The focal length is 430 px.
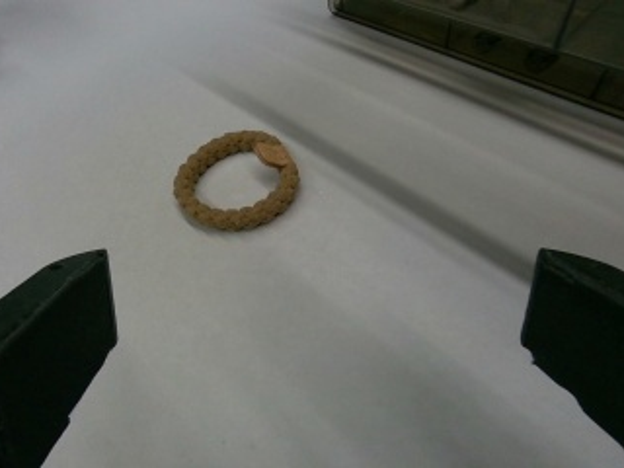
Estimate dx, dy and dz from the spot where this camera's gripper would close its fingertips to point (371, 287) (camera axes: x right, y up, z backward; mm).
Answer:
(21, -13, -40)

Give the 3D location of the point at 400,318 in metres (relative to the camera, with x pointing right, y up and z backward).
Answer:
(0.029, -0.028, -0.145)

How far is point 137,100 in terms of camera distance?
0.781ft

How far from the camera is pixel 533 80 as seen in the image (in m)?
0.203

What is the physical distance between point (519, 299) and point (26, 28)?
0.386 m

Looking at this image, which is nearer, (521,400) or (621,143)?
(521,400)

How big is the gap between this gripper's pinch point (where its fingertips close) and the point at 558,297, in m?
0.055

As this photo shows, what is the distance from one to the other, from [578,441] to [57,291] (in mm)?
134

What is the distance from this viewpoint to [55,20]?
12.42 inches

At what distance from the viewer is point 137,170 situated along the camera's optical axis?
202 millimetres

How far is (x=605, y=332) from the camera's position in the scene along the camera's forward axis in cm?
7.5

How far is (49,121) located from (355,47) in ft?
0.599

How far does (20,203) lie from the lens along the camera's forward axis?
0.649 ft

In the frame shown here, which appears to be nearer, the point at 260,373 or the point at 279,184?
the point at 260,373

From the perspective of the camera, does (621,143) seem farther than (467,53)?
No

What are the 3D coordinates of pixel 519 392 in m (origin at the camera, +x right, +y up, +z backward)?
(0.060, -0.046, -0.128)

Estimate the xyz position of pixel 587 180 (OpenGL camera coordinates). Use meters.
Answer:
(0.106, 0.021, -0.171)

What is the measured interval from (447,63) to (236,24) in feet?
0.454

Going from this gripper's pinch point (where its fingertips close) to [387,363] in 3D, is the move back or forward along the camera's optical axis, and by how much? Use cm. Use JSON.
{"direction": "forward", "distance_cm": 2.4}

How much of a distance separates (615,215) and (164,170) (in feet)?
0.610

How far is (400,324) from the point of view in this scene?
0.144 metres

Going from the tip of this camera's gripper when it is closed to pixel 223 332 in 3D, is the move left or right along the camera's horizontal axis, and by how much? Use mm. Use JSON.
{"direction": "left", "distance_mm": 31}

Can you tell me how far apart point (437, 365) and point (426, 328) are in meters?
0.012

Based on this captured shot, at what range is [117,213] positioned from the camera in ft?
0.613

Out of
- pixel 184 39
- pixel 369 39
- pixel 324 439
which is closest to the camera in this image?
pixel 324 439

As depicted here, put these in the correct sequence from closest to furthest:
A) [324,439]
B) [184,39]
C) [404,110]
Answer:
[324,439], [404,110], [184,39]

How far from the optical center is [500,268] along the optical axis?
15.3 centimetres
